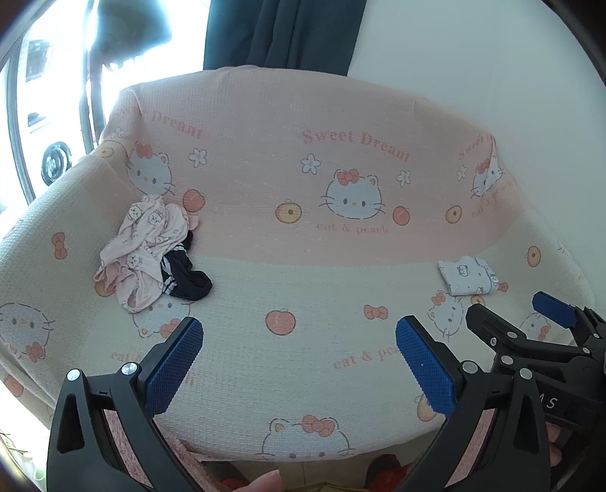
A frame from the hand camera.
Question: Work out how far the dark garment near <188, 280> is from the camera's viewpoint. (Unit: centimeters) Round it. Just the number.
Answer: 41

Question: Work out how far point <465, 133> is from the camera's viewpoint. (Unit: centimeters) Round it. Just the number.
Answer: 57

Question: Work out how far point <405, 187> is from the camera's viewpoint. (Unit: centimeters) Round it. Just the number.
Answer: 65

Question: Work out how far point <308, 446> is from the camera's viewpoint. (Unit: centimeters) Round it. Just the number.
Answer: 24

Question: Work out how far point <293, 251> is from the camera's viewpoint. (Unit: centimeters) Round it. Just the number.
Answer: 54

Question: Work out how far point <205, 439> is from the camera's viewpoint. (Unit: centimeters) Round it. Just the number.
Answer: 23

